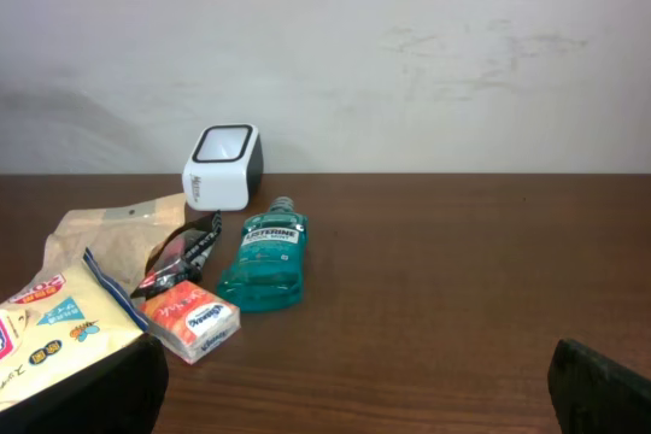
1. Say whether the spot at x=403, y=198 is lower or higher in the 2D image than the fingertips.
higher
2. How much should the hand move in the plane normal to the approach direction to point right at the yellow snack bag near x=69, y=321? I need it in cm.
21 centimeters left; 12 centimeters down
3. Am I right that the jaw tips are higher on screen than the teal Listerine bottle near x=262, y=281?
no
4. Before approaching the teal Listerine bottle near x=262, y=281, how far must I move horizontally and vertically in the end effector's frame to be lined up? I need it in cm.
8 centimeters left; 13 centimeters down
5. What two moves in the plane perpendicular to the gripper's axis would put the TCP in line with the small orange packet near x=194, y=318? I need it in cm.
13 centimeters left; 14 centimeters down
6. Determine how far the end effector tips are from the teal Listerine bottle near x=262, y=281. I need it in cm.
~27 centimeters
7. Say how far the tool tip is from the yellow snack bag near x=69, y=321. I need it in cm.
~29 centimeters
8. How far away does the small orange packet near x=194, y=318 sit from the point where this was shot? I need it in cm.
~32 centimeters
